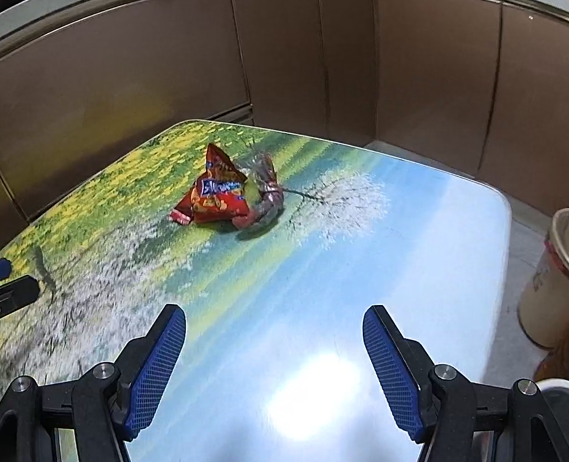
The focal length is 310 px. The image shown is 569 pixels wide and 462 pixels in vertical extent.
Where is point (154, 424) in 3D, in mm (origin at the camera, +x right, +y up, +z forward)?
(-88, -133, 166)

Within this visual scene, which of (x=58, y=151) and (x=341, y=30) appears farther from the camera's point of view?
(x=341, y=30)

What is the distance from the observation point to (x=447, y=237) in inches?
10.43

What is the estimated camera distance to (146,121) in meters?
0.540

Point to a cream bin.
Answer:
(566, 285)

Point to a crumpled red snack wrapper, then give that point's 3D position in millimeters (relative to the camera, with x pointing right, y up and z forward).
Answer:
(216,194), at (-66, 36, 294)

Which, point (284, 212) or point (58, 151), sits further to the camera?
point (58, 151)

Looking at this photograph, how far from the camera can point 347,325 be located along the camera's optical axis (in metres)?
0.215

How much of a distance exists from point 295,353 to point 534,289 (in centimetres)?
69.9

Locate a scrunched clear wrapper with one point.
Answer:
[269, 189]

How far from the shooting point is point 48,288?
268 mm

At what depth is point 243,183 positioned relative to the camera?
1.055ft

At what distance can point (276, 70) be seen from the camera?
706 mm

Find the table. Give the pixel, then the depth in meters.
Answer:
(417,240), 0.268 meters

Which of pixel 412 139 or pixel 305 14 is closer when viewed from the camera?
pixel 305 14

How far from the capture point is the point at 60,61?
0.357m

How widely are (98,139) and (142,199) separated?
23.7 centimetres

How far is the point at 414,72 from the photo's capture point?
0.892 m

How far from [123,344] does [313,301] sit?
0.526 feet

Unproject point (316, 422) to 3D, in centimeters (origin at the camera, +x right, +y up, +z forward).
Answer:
(2.1, -12.0, 16.5)

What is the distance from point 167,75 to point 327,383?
59.2 cm
